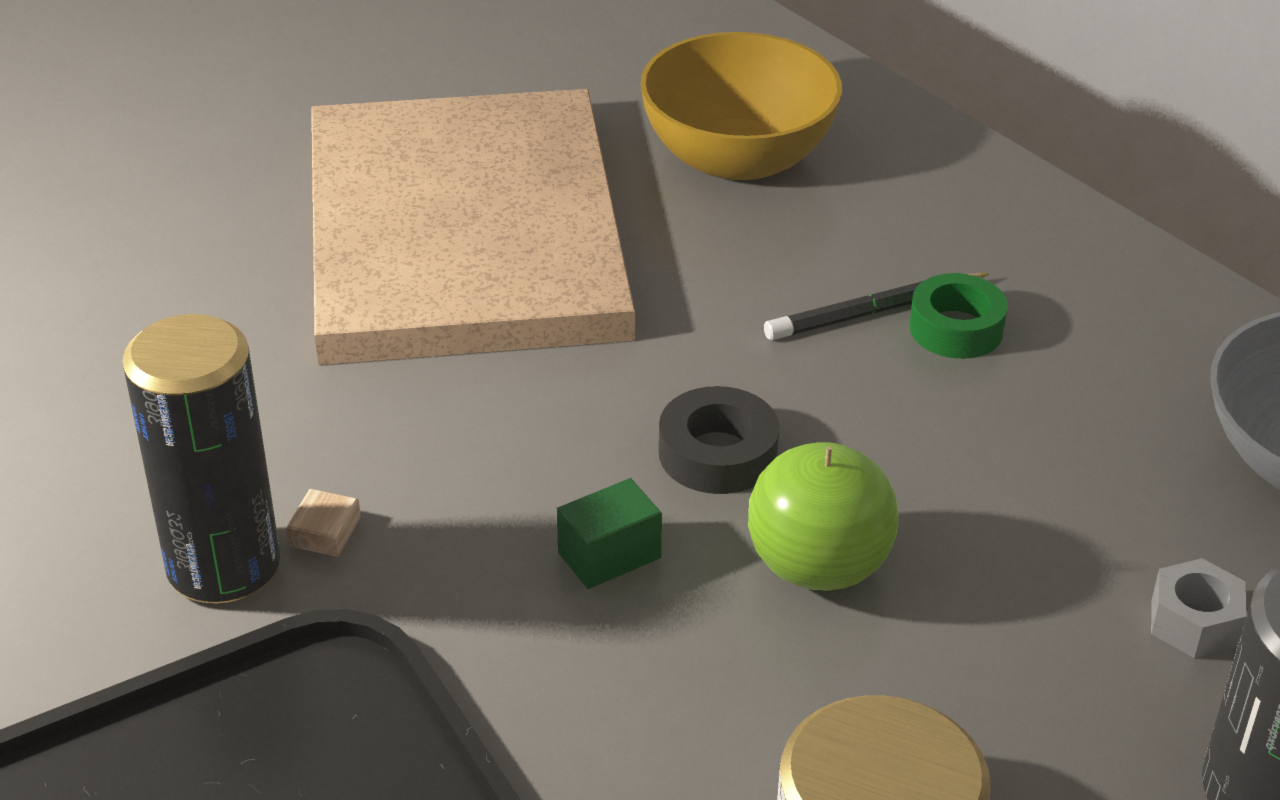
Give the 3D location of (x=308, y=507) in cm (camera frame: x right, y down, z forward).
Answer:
(-15.8, 5.1, 95.9)

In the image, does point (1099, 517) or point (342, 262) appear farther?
point (342, 262)

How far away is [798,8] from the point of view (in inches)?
67.60

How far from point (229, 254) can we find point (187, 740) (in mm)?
356

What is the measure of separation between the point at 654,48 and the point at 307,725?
1.945ft

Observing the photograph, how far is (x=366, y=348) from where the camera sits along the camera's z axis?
105.8 centimetres

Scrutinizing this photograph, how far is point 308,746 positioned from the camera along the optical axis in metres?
0.862

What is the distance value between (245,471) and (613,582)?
0.179 m

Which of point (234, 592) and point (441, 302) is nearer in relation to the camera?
point (234, 592)

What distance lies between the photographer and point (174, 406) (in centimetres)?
84.7

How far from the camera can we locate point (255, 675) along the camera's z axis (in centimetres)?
89.3

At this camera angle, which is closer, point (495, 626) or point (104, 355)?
point (495, 626)

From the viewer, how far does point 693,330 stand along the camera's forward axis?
108.6 cm

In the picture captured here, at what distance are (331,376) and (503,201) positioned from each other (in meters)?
0.156

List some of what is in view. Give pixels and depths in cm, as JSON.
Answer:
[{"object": "block", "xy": [323, 522], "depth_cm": 95.1}]

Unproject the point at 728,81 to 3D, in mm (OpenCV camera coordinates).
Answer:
(54, -195, 1237)

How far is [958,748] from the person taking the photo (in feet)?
2.700

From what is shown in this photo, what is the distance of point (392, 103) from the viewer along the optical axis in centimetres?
121.7
